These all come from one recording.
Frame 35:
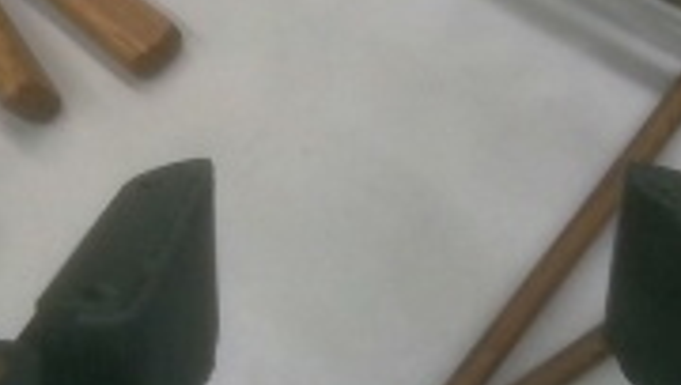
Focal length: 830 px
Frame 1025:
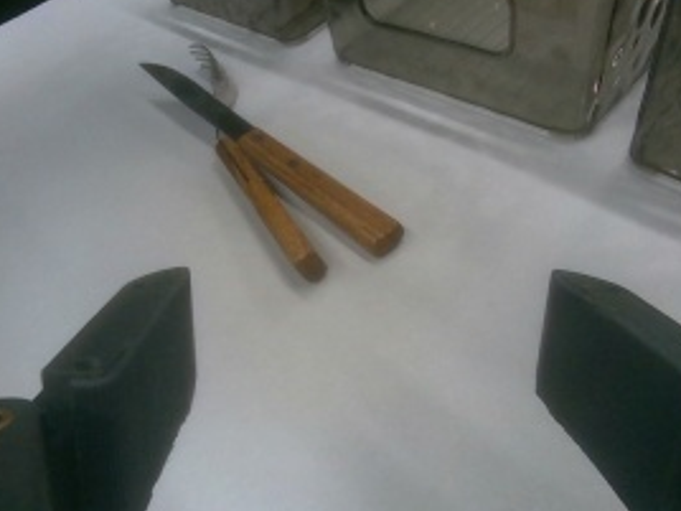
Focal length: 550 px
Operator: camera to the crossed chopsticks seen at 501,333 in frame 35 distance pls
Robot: about 0.171 metres
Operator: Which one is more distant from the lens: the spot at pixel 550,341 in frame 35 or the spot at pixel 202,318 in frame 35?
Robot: the spot at pixel 550,341 in frame 35
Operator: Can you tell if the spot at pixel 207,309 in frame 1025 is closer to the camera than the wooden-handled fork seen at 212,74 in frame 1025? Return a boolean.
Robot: true
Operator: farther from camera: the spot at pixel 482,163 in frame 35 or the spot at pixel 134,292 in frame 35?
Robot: the spot at pixel 482,163 in frame 35
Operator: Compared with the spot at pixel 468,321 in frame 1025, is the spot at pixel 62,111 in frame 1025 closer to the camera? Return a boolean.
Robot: false
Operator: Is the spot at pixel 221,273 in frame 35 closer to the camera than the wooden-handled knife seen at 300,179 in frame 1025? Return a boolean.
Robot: true
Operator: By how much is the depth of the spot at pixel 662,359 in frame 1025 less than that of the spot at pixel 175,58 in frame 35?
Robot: 0.137 metres
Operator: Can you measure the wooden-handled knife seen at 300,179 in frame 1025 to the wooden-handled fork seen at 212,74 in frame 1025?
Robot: about 0.134 metres
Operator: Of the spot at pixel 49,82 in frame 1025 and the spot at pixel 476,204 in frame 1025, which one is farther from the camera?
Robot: the spot at pixel 49,82 in frame 1025
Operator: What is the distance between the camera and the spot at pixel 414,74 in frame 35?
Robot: about 0.201 metres
